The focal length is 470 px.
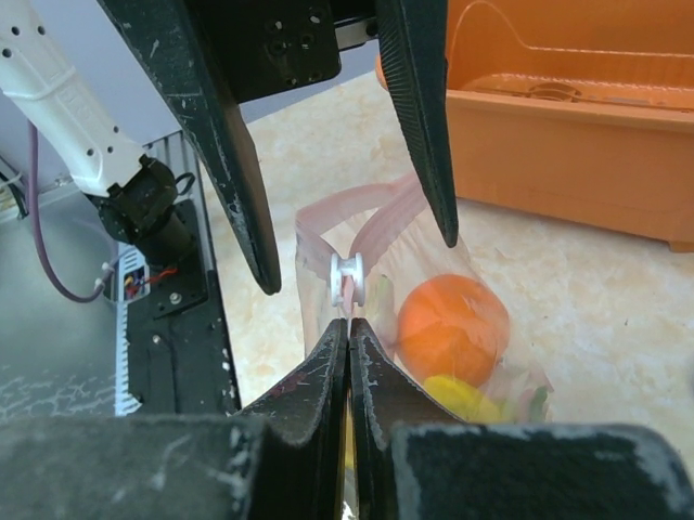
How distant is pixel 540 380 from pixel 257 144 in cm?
55.0

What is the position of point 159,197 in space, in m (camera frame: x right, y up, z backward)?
(-0.212, 0.071, -0.537)

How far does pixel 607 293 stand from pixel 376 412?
1.414 feet

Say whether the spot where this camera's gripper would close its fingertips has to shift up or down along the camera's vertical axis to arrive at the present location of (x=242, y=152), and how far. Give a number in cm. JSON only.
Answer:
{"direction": "up", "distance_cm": 5.1}

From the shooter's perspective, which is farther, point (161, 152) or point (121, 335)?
point (161, 152)

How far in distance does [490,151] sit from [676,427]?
27.8cm

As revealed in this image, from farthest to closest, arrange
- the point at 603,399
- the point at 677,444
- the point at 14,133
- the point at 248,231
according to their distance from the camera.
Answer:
1. the point at 14,133
2. the point at 603,399
3. the point at 677,444
4. the point at 248,231

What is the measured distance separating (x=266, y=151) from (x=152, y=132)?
24.3 centimetres

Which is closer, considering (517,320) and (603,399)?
(603,399)

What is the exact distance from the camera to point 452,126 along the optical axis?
1.447ft

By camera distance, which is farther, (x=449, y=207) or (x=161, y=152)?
(x=161, y=152)

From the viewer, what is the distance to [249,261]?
0.423 feet

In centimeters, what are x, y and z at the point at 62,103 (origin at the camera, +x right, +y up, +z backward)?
(-25.9, 14.2, -43.2)

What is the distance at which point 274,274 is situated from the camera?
0.132 metres

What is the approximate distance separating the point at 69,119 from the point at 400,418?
1.575 feet

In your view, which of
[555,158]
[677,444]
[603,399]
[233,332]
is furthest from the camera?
[233,332]

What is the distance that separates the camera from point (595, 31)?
55.3 cm

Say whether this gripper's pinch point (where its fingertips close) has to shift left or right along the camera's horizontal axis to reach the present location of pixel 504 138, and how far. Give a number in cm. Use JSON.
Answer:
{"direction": "right", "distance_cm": 14.2}

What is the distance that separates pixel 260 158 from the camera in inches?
28.51

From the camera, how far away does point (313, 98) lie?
31.21 inches

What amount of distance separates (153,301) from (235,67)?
1.571ft

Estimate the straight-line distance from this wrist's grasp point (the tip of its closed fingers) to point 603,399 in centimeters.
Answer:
32.4

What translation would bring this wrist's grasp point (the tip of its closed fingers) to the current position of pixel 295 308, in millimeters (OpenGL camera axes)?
(-58, -32, -376)

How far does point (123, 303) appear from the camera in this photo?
596 millimetres

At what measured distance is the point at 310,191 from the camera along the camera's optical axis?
2.112ft

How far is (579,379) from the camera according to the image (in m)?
0.392

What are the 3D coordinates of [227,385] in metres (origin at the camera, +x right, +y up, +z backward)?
(-0.123, -0.128, -0.484)
